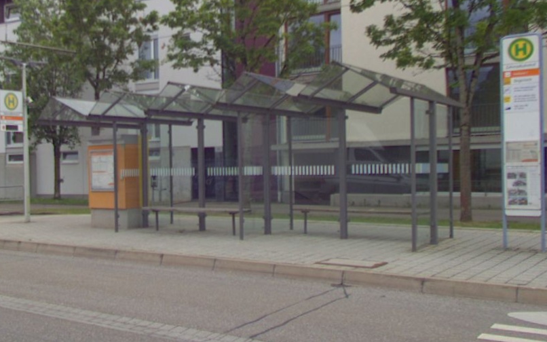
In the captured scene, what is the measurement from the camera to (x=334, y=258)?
1004 cm

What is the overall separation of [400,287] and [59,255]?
6024 millimetres

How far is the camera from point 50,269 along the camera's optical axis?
1014cm

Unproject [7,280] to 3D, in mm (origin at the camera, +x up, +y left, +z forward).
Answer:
(-1553, 3829, 9294)

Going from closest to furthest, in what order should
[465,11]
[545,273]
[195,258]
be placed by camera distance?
[545,273]
[195,258]
[465,11]

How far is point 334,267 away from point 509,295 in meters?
2.09

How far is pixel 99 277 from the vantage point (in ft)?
31.0

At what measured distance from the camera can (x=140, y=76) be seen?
84.7 feet

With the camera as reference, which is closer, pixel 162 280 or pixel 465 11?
pixel 162 280

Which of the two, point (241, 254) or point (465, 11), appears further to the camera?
point (465, 11)

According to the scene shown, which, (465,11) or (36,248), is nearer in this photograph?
(36,248)

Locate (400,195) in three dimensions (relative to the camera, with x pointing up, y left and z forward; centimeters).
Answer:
(-83, -432, 2523)

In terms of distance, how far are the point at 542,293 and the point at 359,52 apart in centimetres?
2014

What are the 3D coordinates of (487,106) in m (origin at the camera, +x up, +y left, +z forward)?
(2.37, -7.83, 27.65)

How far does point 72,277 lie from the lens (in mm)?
9452

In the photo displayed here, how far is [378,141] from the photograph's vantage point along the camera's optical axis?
26.8 meters

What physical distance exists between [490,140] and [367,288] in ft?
53.2

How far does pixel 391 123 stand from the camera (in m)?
26.6

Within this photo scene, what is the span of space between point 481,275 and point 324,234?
4579mm

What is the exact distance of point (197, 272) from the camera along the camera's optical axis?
977 centimetres

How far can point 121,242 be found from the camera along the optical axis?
11998 mm

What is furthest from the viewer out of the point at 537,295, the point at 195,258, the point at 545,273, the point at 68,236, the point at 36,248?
the point at 68,236

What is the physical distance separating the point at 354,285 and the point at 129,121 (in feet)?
22.3
